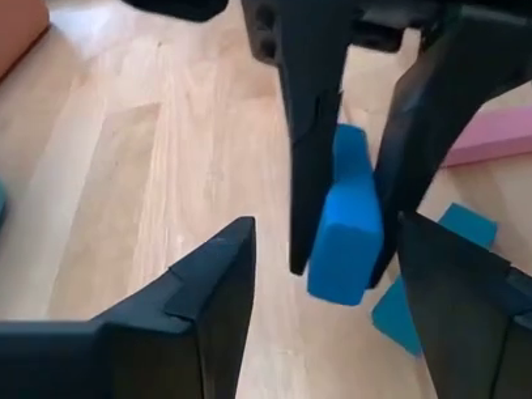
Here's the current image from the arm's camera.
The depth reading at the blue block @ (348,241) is 10.3 centimeters.
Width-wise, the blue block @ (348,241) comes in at 1.5 centimeters.
